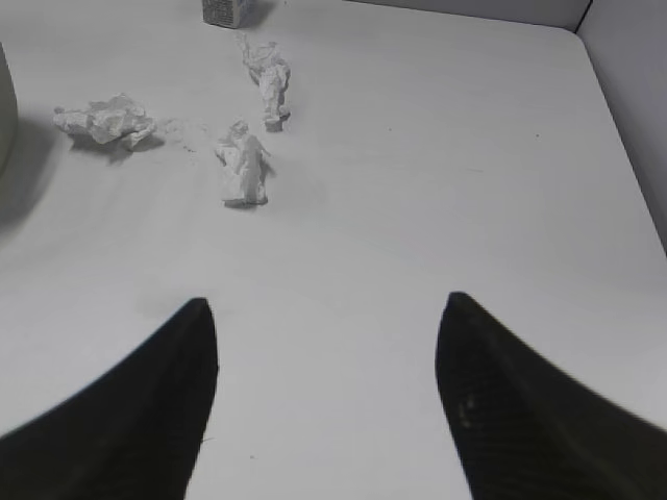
(1) If the wad @ (x=107, y=119) were shoved straight away from the strips @ (x=245, y=168), which way would it slide in the camera's view, right or left?
Solution: left
(2) Quick one: tapping the wad @ (x=107, y=119) to move it farther from the strips @ (x=245, y=168). left or right side, as seen in the image?
Solution: right
